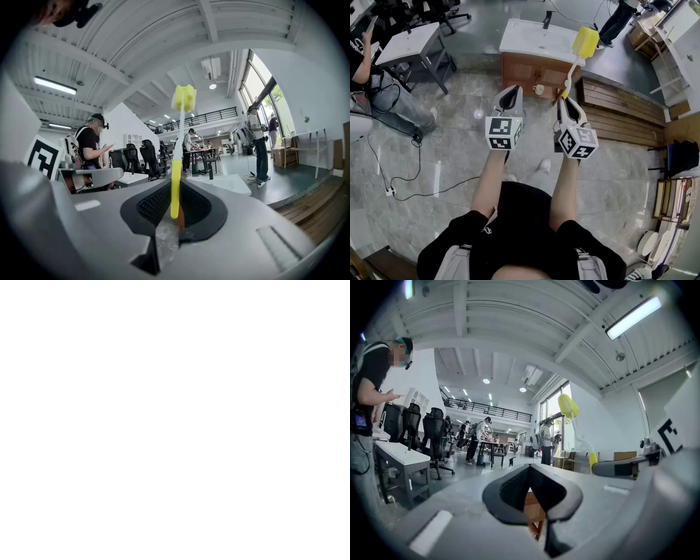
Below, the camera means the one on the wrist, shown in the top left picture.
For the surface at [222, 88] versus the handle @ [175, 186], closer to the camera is the handle @ [175, 186].
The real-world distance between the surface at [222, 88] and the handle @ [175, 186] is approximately 7.69 m.
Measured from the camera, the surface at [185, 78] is 5.17 m away.
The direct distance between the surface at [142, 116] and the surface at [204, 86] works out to 7.03 m.
